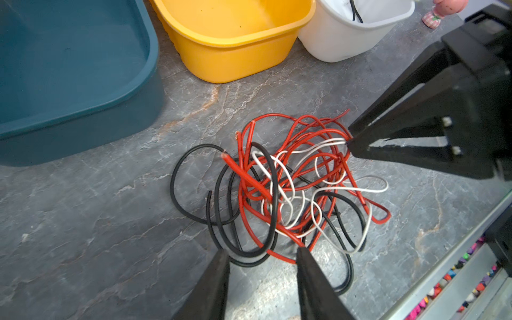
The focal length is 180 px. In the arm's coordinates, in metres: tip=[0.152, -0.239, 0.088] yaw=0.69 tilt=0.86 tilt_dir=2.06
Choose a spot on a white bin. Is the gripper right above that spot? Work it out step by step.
White bin: pixel (335, 38)
Spot straight below the gripper: (239, 250)
Error right in the picture ≈ 0.105 m
Error up in the picture ≈ 0.221 m
Picture right, in the arm's axes = (cos(yaw), sin(yaw)) = (cos(0.69), sin(0.69)) = (0.771, 0.637)
Picture up, in the arm's axes = (-sin(yaw), cos(yaw)) = (-0.637, 0.771)
Move = error right · picture right + error up · picture up = 0.105 · (0.771, 0.637) + 0.221 · (-0.637, 0.771) = (-0.060, 0.237) m
Goal = tip + move = (0.152, -0.239) + (-0.060, 0.237) = (0.092, -0.002) m
Length of the move = √((-0.060)² + 0.237²) = 0.244 m
Lined up (within 0.02 m)? 0.244 ≥ 0.02, so no
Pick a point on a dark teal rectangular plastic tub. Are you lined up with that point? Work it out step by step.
Dark teal rectangular plastic tub: pixel (82, 90)
Spot straight below the gripper: (239, 250)
Error right in the picture ≈ -0.157 m
Error up in the picture ≈ 0.135 m
Picture right, in the arm's axes = (cos(yaw), sin(yaw)) = (cos(0.69), sin(0.69)) = (0.771, 0.637)
Picture up, in the arm's axes = (-sin(yaw), cos(yaw)) = (-0.637, 0.771)
Move = error right · picture right + error up · picture up = -0.157 · (0.771, 0.637) + 0.135 · (-0.637, 0.771) = (-0.207, 0.004) m
Goal = tip + move = (0.152, -0.239) + (-0.207, 0.004) = (-0.055, -0.235) m
Length of the move = √((-0.207)² + 0.004²) = 0.207 m
Lined up (within 0.02 m)? 0.207 ≥ 0.02, so no
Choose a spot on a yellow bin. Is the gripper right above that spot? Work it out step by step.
Yellow bin: pixel (212, 30)
Spot straight below the gripper: (239, 250)
Error right in the picture ≈ -0.045 m
Error up in the picture ≈ 0.243 m
Picture right, in the arm's axes = (cos(yaw), sin(yaw)) = (cos(0.69), sin(0.69)) = (0.771, 0.637)
Picture up, in the arm's axes = (-sin(yaw), cos(yaw)) = (-0.637, 0.771)
Move = error right · picture right + error up · picture up = -0.045 · (0.771, 0.637) + 0.243 · (-0.637, 0.771) = (-0.189, 0.159) m
Goal = tip + move = (0.152, -0.239) + (-0.189, 0.159) = (-0.037, -0.080) m
Length of the move = √((-0.189)² + 0.159²) = 0.247 m
Lined up (within 0.02 m)? 0.247 ≥ 0.02, so no
